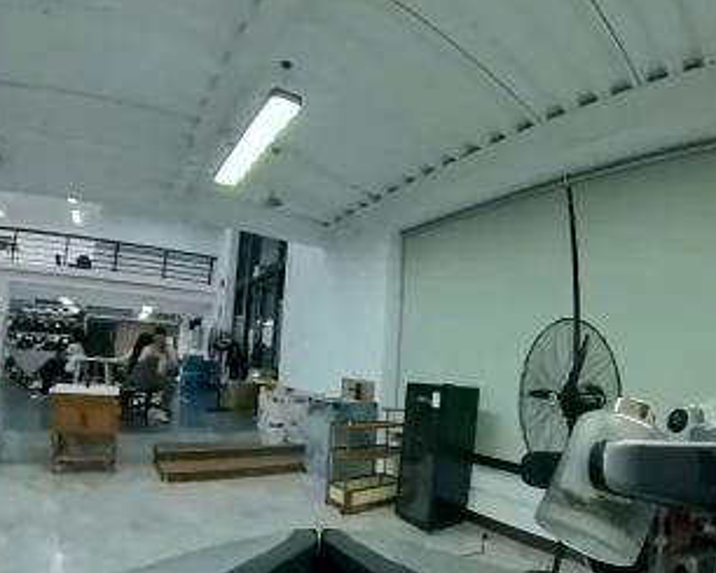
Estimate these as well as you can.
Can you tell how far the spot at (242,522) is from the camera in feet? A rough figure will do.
7 ft.

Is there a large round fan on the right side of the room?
Yes, there is.

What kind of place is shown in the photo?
It is a large indoor workspace with a high white ceiling and an upper balcony.

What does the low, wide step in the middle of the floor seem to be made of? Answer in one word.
Wood

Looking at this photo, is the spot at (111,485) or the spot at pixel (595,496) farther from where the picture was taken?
The spot at (111,485).

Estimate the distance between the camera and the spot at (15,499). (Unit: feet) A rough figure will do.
5 ft.

